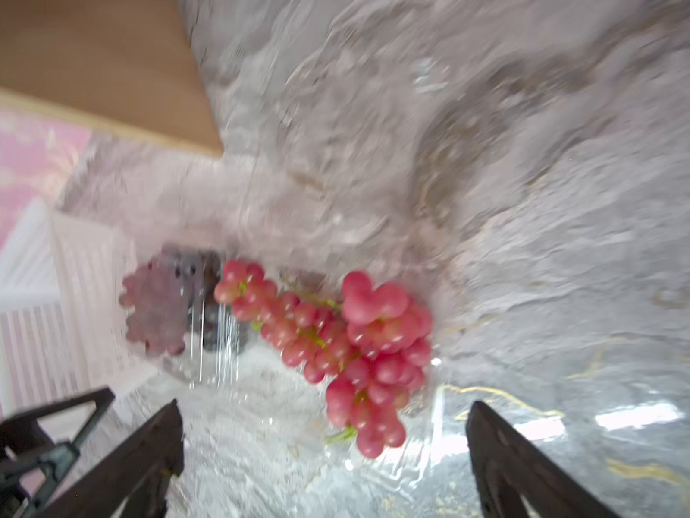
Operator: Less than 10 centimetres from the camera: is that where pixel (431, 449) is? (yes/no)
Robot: No.
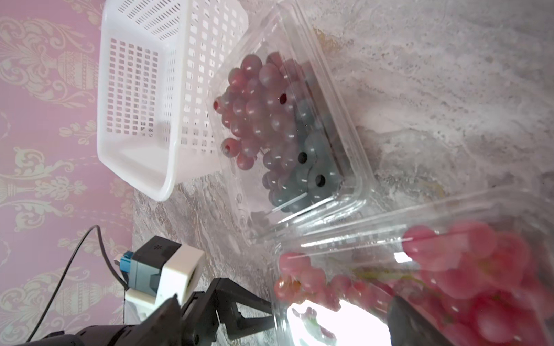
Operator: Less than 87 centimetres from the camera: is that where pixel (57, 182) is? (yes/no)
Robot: Yes.
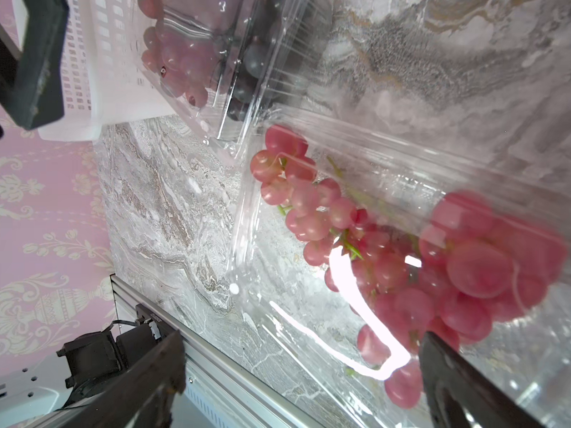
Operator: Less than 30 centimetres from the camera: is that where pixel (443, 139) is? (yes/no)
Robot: Yes.
